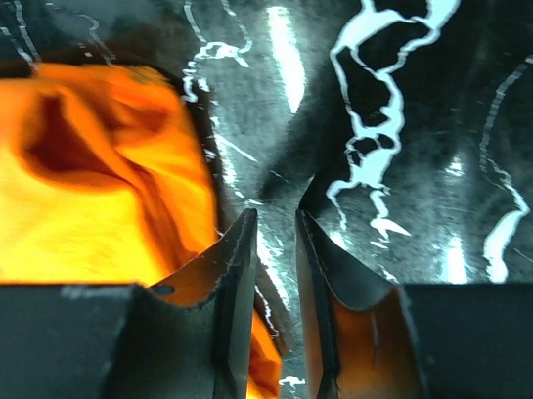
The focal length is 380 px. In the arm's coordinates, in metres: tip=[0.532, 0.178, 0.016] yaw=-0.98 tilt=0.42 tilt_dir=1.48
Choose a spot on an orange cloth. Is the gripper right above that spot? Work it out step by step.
Orange cloth: pixel (87, 188)
Spot straight below the gripper: (279, 210)
Offset right in the image ≈ -0.060 m
Offset up in the image ≈ 0.021 m
Image right, in the arm's axes = (cos(yaw), sin(yaw)) = (cos(-0.98), sin(-0.98)) = (0.557, -0.830)
Image up, in the arm's axes = (-sin(yaw), cos(yaw)) = (0.830, 0.557)
Move = offset right × image right + offset up × image up = -0.060 × (0.557, -0.830) + 0.021 × (0.830, 0.557) = (-0.016, 0.061) m
Target = tip + move = (0.532, 0.178) + (-0.016, 0.061) = (0.516, 0.239) m
Distance to move = √((-0.016)² + 0.061²) = 0.063 m
Lined up (within 0.02 m)? 0.063 ≥ 0.02, so no
